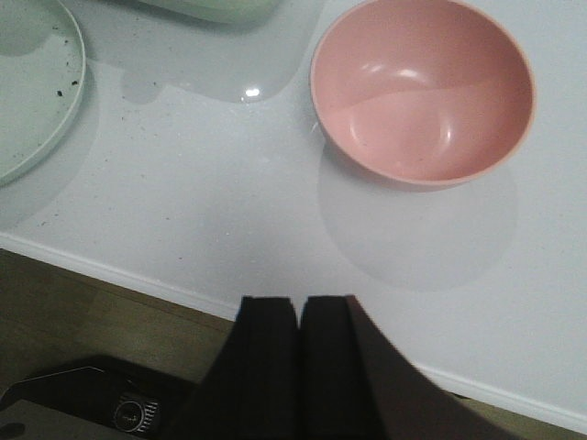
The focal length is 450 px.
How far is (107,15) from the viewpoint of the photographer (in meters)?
0.357

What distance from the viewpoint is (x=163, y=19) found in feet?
1.169

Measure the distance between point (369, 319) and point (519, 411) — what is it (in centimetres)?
22.5

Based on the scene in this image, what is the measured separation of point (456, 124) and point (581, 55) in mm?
126

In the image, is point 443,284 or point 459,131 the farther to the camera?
point 459,131

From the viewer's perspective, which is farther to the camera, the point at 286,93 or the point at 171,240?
the point at 286,93

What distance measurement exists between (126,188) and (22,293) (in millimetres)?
901

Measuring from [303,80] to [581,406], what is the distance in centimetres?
27.8

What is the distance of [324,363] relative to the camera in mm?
86

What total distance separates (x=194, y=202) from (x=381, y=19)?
0.173 metres

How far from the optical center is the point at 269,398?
7.5 cm

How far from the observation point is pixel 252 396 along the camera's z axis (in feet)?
0.248

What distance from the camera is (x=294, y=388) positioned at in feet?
0.264

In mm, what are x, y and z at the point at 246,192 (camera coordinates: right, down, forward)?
(-31, -12, 310)

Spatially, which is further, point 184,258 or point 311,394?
point 184,258

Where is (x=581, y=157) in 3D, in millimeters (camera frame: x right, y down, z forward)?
(204, -36, 319)

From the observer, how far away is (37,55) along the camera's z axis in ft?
1.119

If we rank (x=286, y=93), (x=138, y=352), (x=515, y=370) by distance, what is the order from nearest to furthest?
(x=515, y=370) < (x=286, y=93) < (x=138, y=352)

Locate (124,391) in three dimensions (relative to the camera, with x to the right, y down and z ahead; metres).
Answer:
(-0.323, 0.355, 0.885)

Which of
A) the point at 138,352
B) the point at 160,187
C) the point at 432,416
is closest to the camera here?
the point at 432,416

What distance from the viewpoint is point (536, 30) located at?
355 millimetres

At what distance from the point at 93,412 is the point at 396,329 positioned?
76.2 cm

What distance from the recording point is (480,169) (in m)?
0.272
